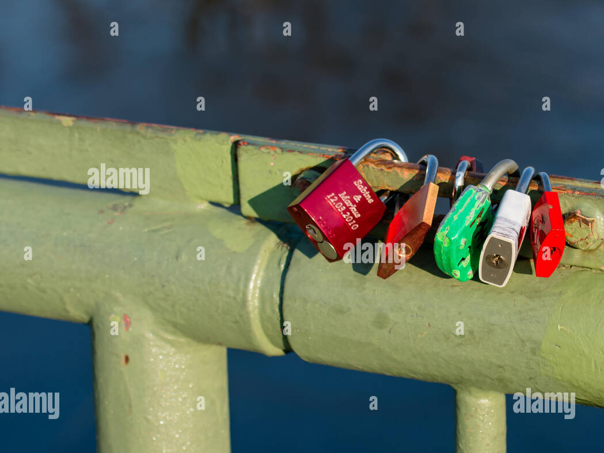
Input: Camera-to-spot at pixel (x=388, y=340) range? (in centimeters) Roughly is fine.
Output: 70 cm
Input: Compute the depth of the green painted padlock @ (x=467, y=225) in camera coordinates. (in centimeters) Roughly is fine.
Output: 68 cm
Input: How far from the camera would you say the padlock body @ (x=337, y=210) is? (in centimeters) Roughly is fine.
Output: 70 cm
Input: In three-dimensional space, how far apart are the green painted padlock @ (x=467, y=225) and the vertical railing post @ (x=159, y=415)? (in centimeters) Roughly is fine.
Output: 20 cm
